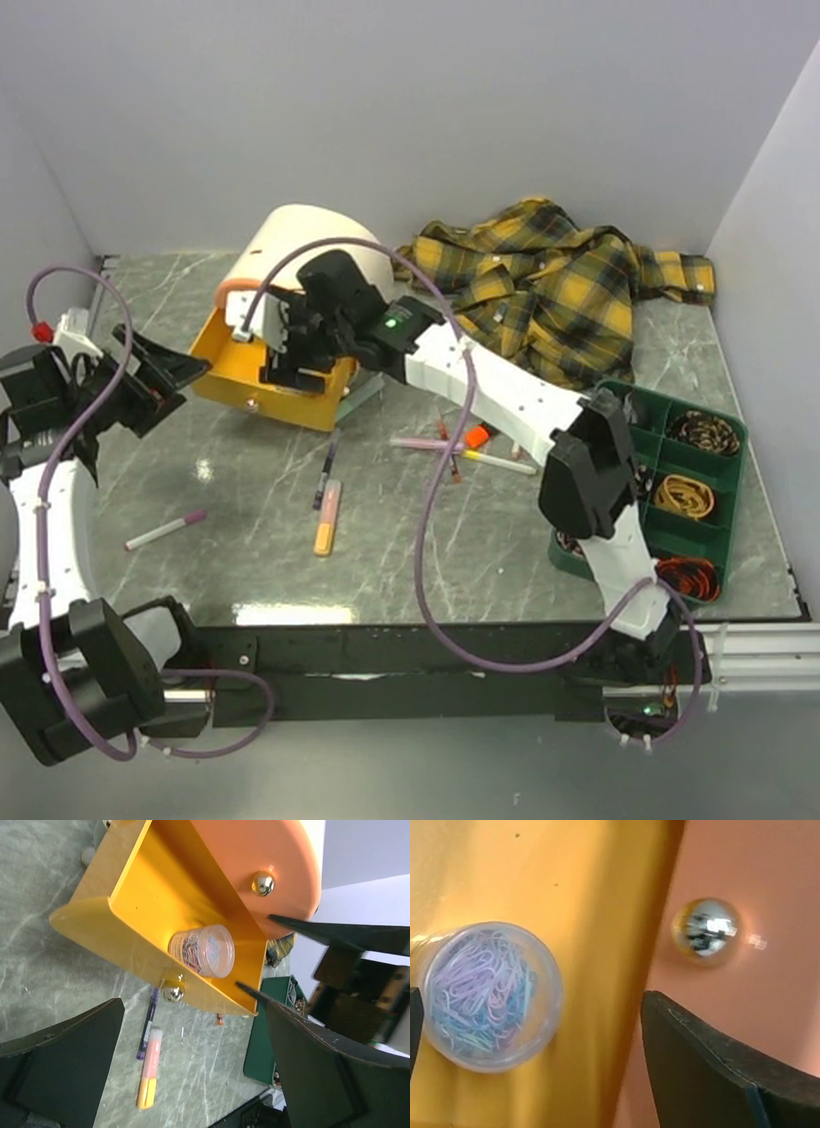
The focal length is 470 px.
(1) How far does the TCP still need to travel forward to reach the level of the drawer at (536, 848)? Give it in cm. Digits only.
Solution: 11.7
